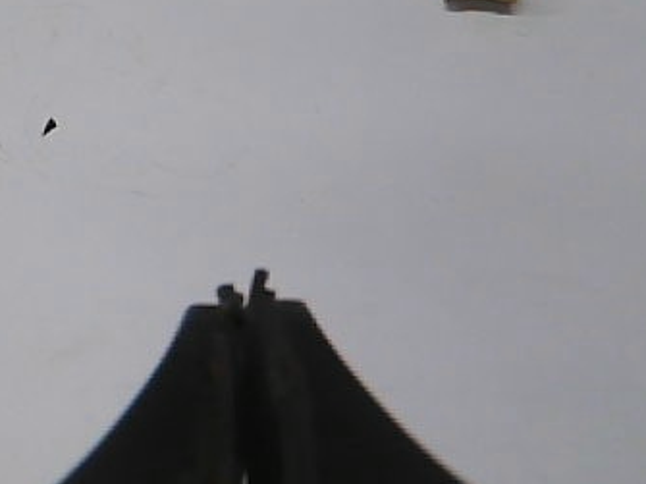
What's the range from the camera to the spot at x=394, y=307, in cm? Approx. 38.1 cm.
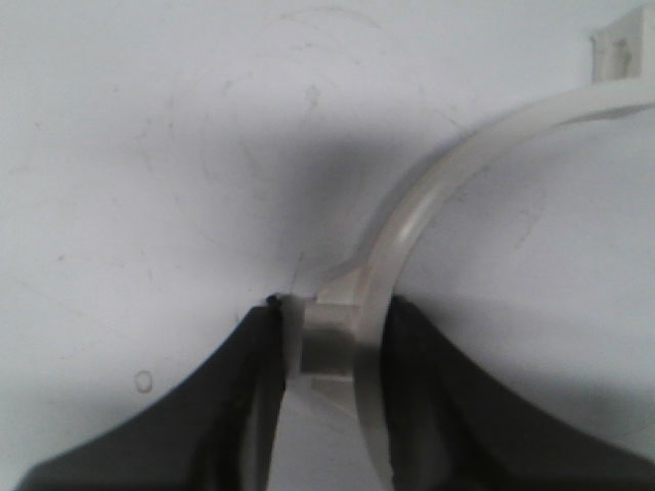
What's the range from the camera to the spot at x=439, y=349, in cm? Approx. 9.6 cm.
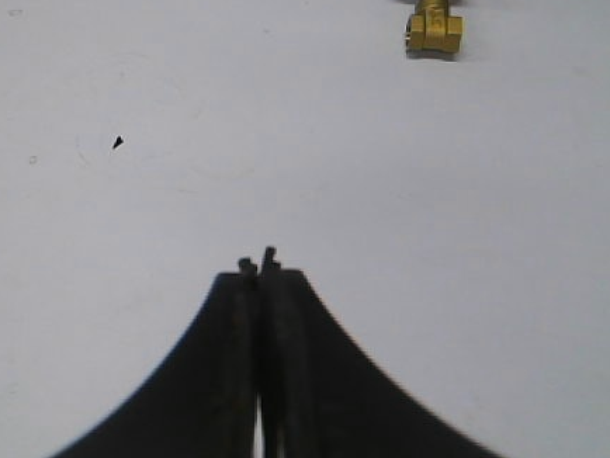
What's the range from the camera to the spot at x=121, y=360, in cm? Approx. 34.6 cm.
